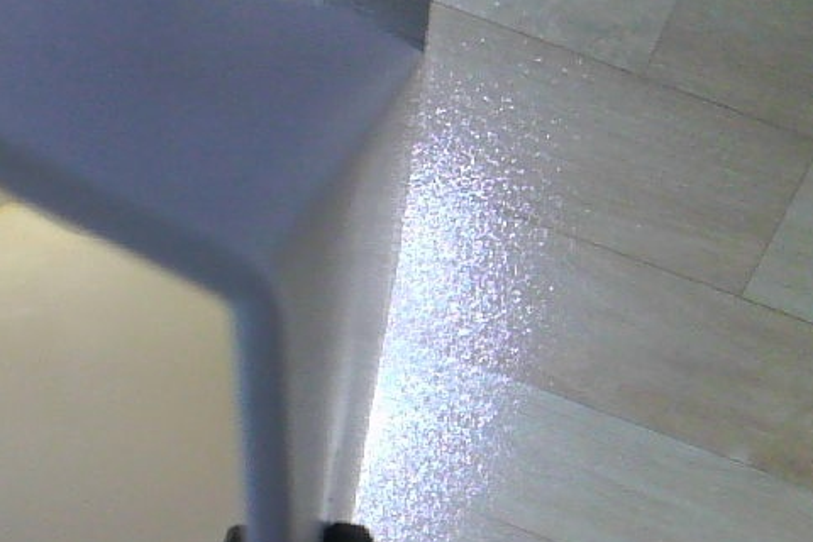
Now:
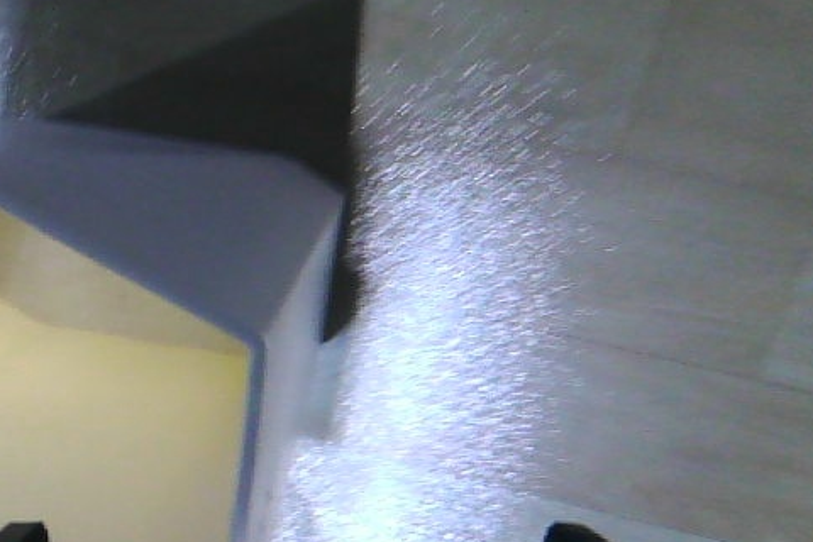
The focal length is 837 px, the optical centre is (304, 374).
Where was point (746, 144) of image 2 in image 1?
[761, 81]
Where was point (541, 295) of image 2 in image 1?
[558, 196]
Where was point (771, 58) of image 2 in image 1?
[793, 5]
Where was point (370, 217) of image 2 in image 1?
[422, 103]
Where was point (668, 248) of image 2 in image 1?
[681, 168]
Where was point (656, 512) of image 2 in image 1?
[637, 411]
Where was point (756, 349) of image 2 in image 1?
[745, 270]
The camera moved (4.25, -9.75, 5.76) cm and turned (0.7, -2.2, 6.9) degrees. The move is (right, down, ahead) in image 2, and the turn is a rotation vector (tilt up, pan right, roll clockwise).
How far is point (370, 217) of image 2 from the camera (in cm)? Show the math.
Same point in image 1: (422, 103)
Lens distortion: small
Without the rotation = (422, 103) rotated by (-0.7, 2.2, -6.9) degrees = (421, 99)
Disparity in y = 99 − 217 = -118 px
Pixels from centre = 99 − 374 = -275 px
Depth = (focal length × move down − pixels from centre × move ahead) ÷ disparity = (837 × (-9.75) − (-275) × 5.76) ÷ (-118) = (-8160.75 − (-1584)) ÷ (-118) = -6576.75 ÷ (-118) = 55.7 cm
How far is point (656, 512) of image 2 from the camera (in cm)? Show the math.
Same point in image 1: (637, 411)
Lens distortion: small
Without the rotation = (637, 411) rotated by (-0.7, 2.2, -6.9) degrees = (678, 379)
Disparity in y = 379 − 512 = -133 px
Pixels from centre = 379 − 374 = 5 px
Depth = (focal length × move down − pixels from centre × move ahead) ÷ disparity = (837 × (-9.75) − 5 × 5.76) ÷ (-133) = (-8160.75 − 28.8) ÷ (-133) = -8189.55 ÷ (-133) = 61.6 cm
